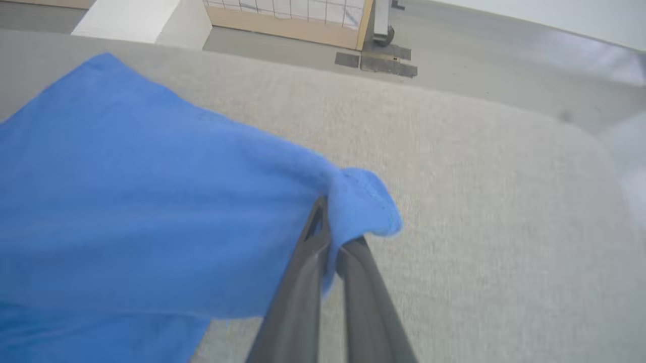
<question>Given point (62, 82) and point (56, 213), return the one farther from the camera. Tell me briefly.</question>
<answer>The more distant is point (62, 82).</answer>
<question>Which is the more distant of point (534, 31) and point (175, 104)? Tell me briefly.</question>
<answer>Point (534, 31), by depth.</answer>
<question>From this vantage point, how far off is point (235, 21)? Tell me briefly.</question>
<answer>Looks like 74.3 cm.</answer>
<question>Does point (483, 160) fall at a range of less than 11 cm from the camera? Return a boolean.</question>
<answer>false</answer>
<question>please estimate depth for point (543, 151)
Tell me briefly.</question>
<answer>Its depth is about 26.0 cm.</answer>
